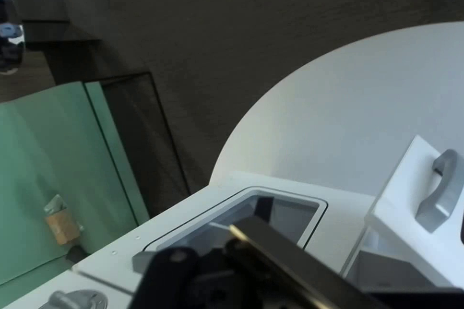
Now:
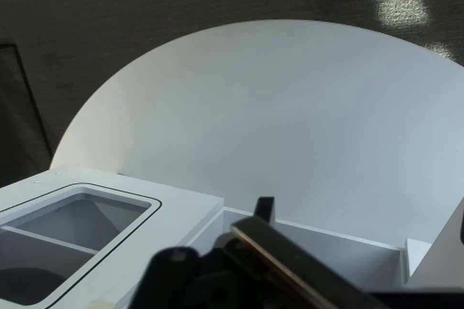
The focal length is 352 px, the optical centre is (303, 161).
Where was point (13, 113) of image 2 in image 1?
[149, 131]
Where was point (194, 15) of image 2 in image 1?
[301, 28]
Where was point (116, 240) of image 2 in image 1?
[305, 235]
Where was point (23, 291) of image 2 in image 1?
hidden
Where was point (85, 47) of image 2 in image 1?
[206, 68]
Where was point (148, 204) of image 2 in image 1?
[317, 204]
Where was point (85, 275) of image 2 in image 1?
hidden
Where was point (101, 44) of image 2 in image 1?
[219, 64]
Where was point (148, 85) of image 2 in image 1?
[299, 97]
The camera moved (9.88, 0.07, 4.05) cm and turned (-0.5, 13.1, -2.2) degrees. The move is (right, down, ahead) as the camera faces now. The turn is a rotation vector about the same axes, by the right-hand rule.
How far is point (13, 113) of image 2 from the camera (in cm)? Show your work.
Same point in image 1: (149, 131)
Lens distortion: small
Without the rotation = (149, 131) rotated by (0.5, -13.1, 2.2) degrees = (42, 115)
Shift in x = 42 - 13 = 29 px
Pixels from centre = 42 - 303 = -261 px
Depth = (focal length × move right - pixels from centre × move ahead) / shift = (352 × 9.88 - (-261) × 4.05) / 29 = (3477.76 - (-1057.05)) / 29 = 4534.81 / 29 = 156.4 cm
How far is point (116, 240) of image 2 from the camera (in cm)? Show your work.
Same point in image 1: (305, 235)
Lens distortion: small
Without the rotation = (305, 235) rotated by (0.5, -13.1, 2.2) degrees = (220, 232)
Shift in x = 220 - 116 = 104 px
Pixels from centre = 220 - 303 = -83 px
Depth = (focal length × move right - pixels from centre × move ahead) / shift = (352 × 9.88 - (-83) × 4.05) / 104 = (3477.76 - (-336.15)) / 104 = 3813.91 / 104 = 36.7 cm
